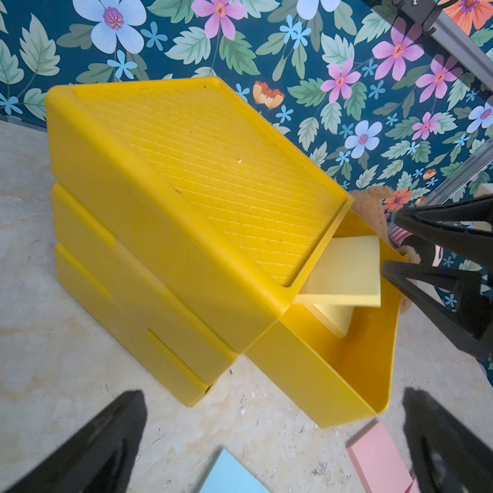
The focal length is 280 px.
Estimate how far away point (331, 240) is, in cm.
26.4
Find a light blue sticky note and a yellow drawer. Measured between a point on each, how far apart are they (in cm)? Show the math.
Light blue sticky note: at (230, 478), depth ≈ 28.5 cm
Yellow drawer: at (82, 284), depth ≈ 27.8 cm
Offset in the image plane ≈ 24.0 cm
Depth offset = 28.5 − 27.8 = 0.7 cm
Total distance = √(offset in the image plane² + depth offset²) = √(24.0² + 0.7²) = 24.0 cm
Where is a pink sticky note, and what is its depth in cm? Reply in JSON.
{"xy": [375, 456], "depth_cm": 38.5}
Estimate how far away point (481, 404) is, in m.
0.582
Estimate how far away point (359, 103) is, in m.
0.569
